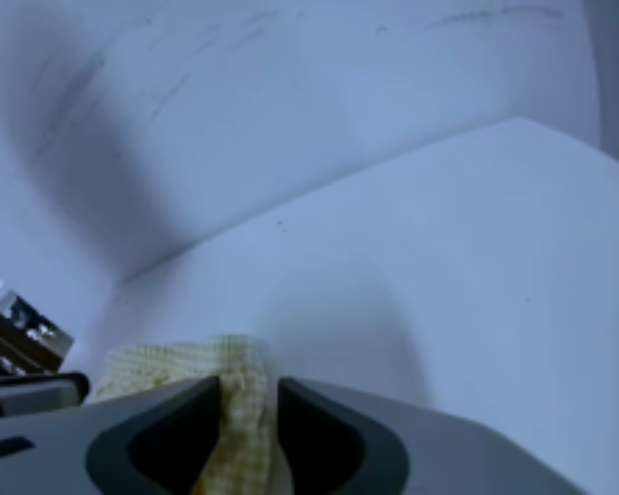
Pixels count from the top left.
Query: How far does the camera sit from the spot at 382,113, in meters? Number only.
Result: 0.240
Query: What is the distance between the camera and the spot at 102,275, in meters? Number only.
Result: 0.308
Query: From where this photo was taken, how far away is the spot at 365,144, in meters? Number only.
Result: 0.258
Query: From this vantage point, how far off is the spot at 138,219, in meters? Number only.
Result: 0.264
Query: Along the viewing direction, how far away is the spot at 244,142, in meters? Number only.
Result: 0.237
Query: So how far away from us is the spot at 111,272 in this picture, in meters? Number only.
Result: 0.308
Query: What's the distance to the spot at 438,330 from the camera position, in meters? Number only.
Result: 0.110
